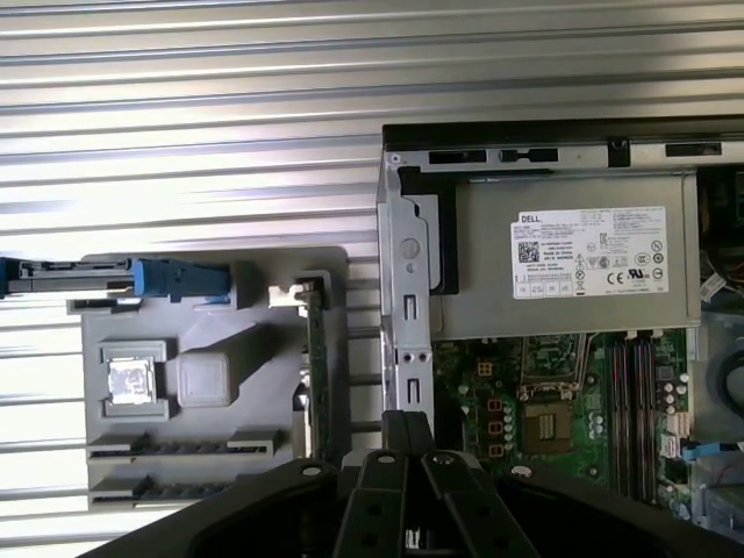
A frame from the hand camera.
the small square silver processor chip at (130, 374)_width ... 4cm
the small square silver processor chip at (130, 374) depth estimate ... 36cm
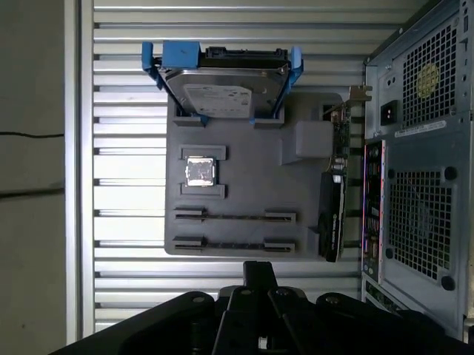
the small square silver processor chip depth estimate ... 35cm
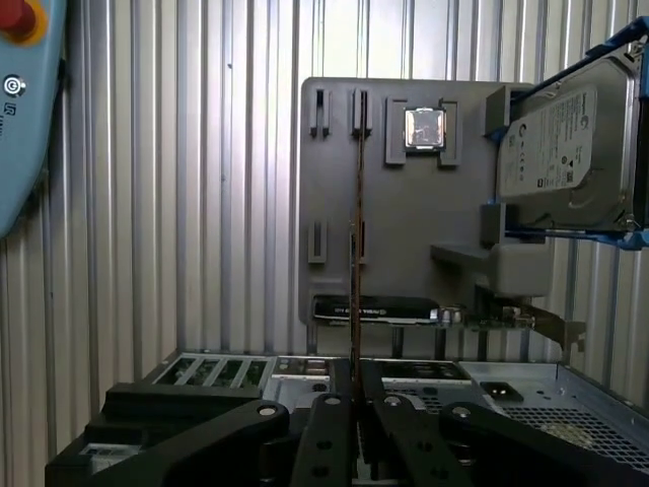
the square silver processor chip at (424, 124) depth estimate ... 33cm
